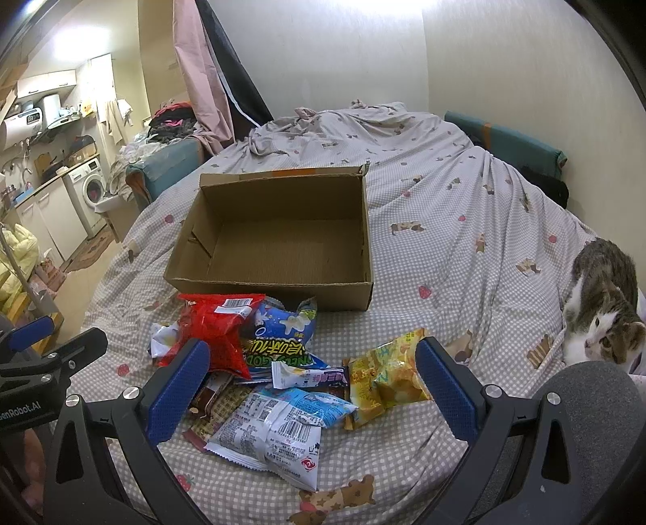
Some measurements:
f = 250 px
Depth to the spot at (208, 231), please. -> approximately 423 mm
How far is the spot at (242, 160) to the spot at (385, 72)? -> approximately 1262 mm
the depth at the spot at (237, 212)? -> approximately 444 mm
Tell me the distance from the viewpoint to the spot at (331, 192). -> approximately 389 mm
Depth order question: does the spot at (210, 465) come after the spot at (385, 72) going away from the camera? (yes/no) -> no
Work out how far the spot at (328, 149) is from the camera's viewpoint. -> approximately 1001 mm
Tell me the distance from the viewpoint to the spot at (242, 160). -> approximately 963 mm
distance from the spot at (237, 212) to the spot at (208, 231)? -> approximately 66 mm
